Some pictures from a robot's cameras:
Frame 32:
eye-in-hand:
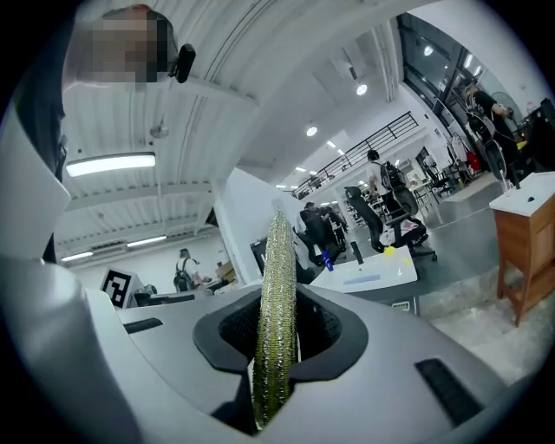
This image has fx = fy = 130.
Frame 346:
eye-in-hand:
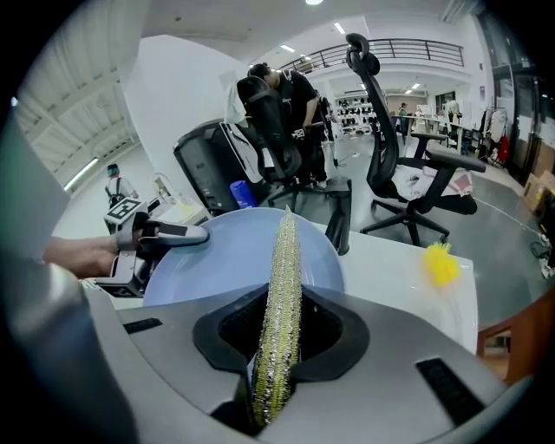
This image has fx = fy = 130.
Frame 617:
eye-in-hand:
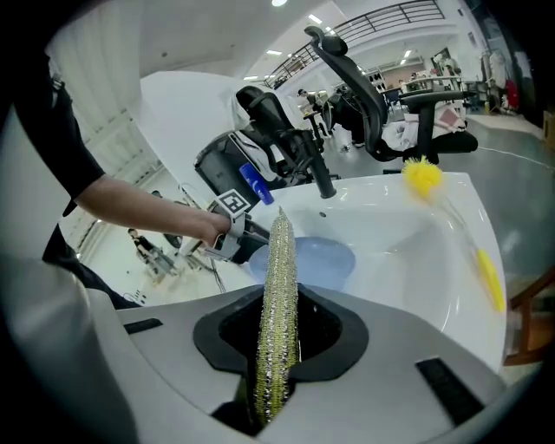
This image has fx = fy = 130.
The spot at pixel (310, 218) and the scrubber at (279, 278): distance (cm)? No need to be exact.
31
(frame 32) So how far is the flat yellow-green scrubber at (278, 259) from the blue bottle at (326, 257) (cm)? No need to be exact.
105
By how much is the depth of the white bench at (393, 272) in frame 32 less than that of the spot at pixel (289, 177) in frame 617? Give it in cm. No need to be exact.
70
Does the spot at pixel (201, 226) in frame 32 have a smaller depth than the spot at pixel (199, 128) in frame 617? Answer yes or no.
No.
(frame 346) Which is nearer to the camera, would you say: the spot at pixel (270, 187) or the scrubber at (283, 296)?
scrubber at (283, 296)
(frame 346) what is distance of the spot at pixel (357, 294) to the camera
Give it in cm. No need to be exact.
22
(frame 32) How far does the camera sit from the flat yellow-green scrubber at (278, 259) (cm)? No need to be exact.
9
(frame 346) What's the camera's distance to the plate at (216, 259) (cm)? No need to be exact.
19
